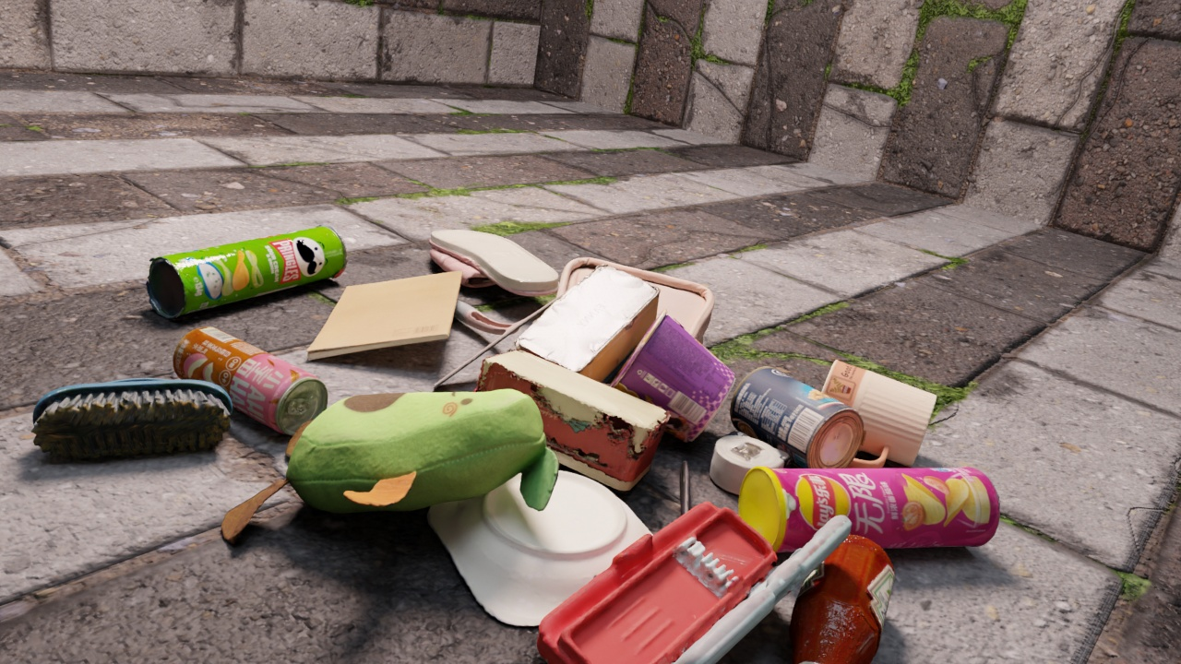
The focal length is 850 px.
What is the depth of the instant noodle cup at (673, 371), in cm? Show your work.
Edge pixels: (635, 348), (714, 414)
Real span ≈ 10.3 cm
Apparent span = √((714 − 635)² + (414 − 348)²) = 103 px
Distance = focal length × real span ÷ apparent span = 850 × 10.3 ÷ 103 = 85.0 cm
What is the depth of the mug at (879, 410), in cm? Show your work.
Edge pixels: (821, 388), (927, 427)
Real span ≈ 11.6 cm
Apparent span = √((927 − 821)² + (427 − 388)²) = 113 px
Distance = focal length × real span ÷ apparent span = 850 × 11.6 ÷ 113 = 87.3 cm
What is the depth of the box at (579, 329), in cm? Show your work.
Edge pixels: (635, 276), (557, 365)
Real span ≈ 12.5 cm
Apparent span = √((635 − 557)² + (365 − 276)²) = 118 px
Distance = focal length × real span ÷ apparent span = 850 × 12.5 ÷ 118 = 90.0 cm
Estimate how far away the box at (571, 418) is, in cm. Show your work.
Edge pixels: (477, 380), (654, 457)
Real span ≈ 17.4 cm
Apparent span = √((654 − 477)² + (457 − 380)²) = 193 px
Distance = focal length × real span ÷ apparent span = 850 × 17.4 ÷ 193 = 76.6 cm
